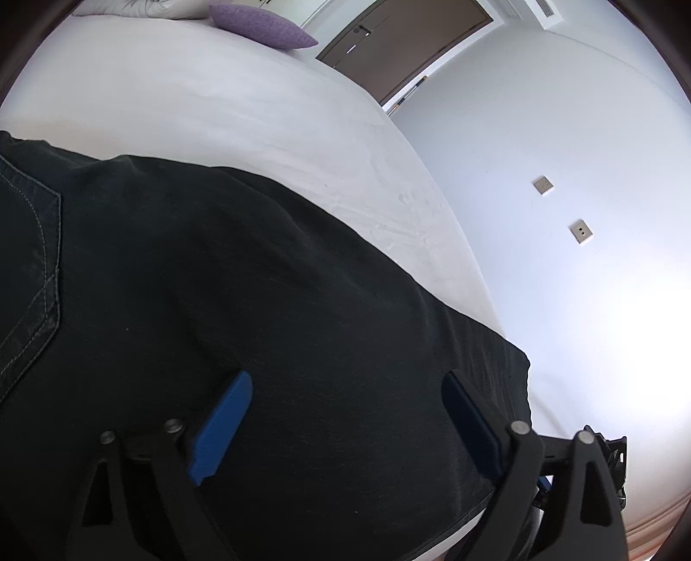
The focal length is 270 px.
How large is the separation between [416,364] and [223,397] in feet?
0.485

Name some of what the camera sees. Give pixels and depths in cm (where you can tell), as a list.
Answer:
- white bed (215,112): 21.4 cm
- stitched back pocket (30,241)
- purple pillow (263,26)

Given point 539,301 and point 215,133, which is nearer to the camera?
point 215,133

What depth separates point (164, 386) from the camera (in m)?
0.088

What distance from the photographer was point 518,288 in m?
1.138

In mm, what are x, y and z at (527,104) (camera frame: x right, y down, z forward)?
(1232, -1320, 1125)

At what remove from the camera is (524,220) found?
114.5 centimetres

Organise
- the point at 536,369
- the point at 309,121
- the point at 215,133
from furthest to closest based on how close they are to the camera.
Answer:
the point at 536,369, the point at 309,121, the point at 215,133

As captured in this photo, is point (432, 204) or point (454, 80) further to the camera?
point (454, 80)

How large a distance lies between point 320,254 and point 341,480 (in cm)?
14.1

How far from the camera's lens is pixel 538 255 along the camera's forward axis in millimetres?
1069

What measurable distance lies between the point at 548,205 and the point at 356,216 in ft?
4.453

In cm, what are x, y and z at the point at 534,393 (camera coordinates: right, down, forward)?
(90.0, 45.7, 98.9)

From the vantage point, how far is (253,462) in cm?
10.0

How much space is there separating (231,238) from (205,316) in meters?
0.047

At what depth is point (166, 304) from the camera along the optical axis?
10.3 centimetres

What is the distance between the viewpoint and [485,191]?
138.0 cm

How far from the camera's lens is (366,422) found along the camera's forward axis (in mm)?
148
